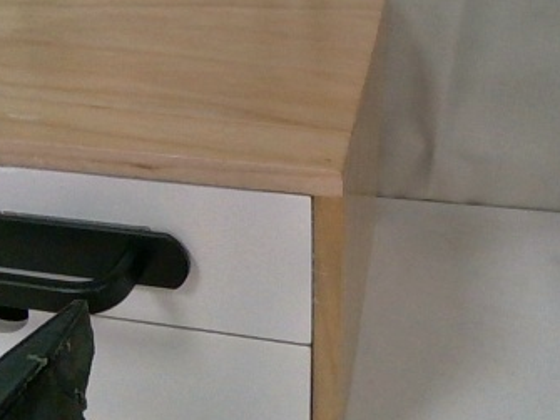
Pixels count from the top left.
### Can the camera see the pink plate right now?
No

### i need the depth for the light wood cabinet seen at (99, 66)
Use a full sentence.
The camera is separated from the light wood cabinet seen at (99, 66) by 34.3 cm.

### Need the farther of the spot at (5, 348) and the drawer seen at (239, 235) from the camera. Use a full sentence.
Out of the spot at (5, 348) and the drawer seen at (239, 235), the one further from the camera is the spot at (5, 348).

